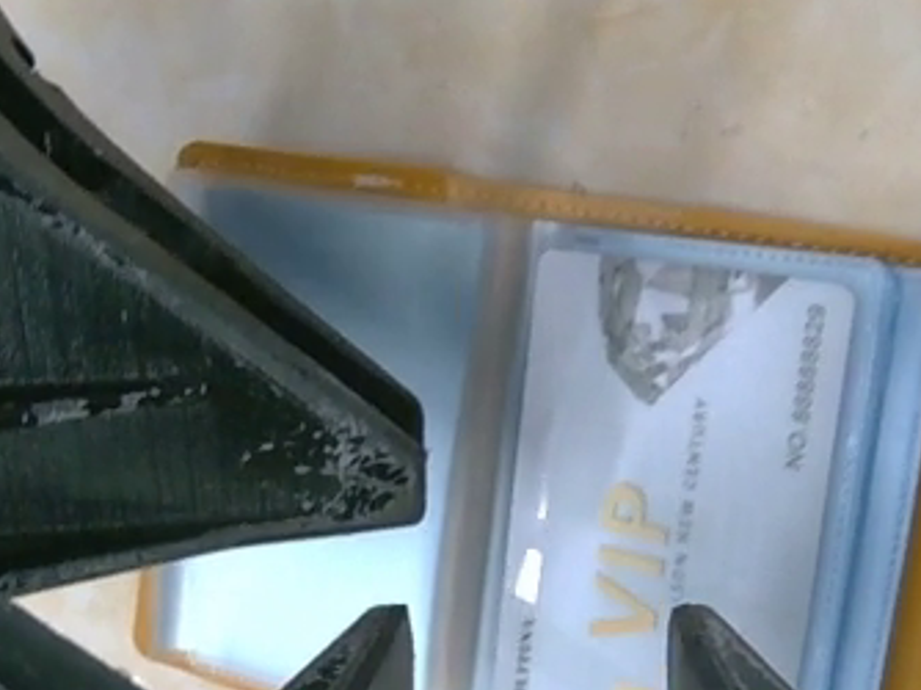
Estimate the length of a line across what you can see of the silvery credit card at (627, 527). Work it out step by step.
True span ≈ 5.4 cm
Edges: (509, 512), (821, 554)
Span in pixels = √((821 − 509)² + (554 − 512)²) = 315 px
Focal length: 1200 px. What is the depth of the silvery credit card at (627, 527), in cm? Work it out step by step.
Distance from the camera = focal length × true span / span in pixels = 1200 × 5.4 / 315 = 20.6 cm
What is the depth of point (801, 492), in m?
0.182
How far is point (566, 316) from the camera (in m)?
0.197
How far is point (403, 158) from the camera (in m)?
0.219
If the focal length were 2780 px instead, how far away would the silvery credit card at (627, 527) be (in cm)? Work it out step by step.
Distance from the camera = focal length × true span / span in pixels = 2780 × 5.4 / 315 = 47.7 cm
